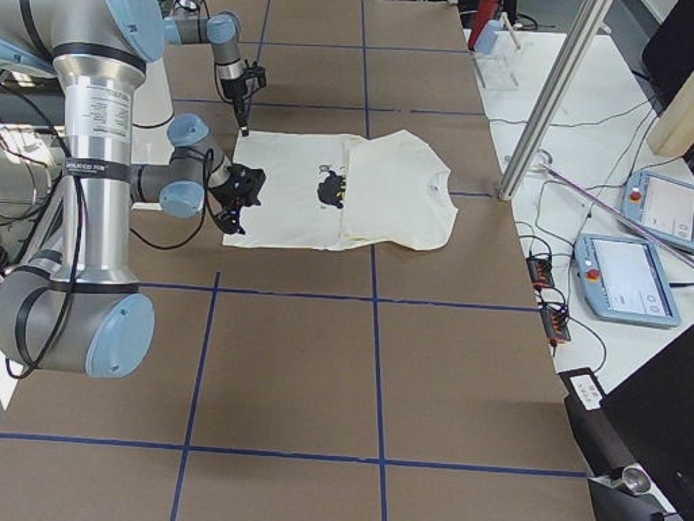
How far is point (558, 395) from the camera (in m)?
1.10
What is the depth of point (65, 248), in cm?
65.8
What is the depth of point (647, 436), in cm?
91.8
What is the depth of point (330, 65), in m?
1.86
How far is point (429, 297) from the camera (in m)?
1.24
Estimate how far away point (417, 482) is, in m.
0.98
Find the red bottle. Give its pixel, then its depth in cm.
(486, 12), 197.5 cm
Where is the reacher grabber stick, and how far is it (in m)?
(541, 167), 1.667 m
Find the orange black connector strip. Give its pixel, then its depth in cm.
(553, 313), 128.9 cm
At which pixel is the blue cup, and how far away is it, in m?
(487, 41), 1.944 m
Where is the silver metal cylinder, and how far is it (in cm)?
(635, 477), 105.7 cm
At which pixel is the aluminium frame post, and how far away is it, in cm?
(590, 14), 101.3 cm
